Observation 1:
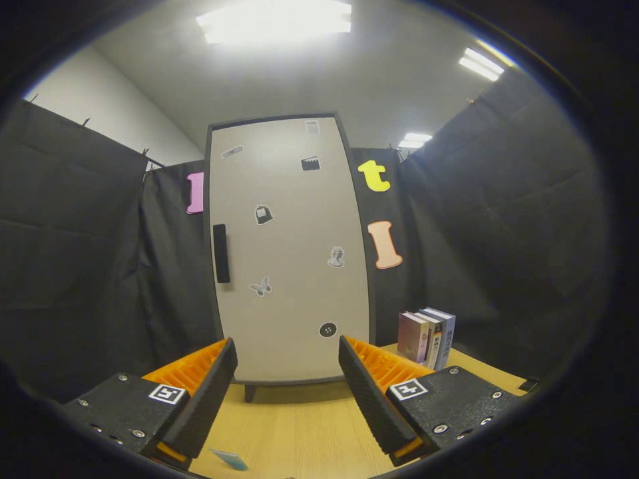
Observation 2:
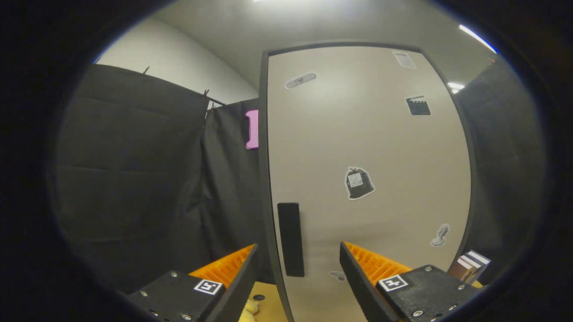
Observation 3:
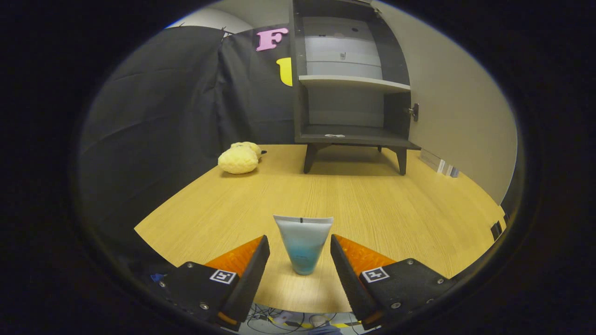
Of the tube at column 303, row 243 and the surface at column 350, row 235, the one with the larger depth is the surface at column 350, row 235.
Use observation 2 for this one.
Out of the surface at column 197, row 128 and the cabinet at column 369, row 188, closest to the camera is the cabinet at column 369, row 188.
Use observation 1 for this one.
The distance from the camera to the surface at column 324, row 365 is 442 millimeters.
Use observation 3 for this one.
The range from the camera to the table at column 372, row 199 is 327 millimeters.
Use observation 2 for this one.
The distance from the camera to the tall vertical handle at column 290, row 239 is 212 millimeters.
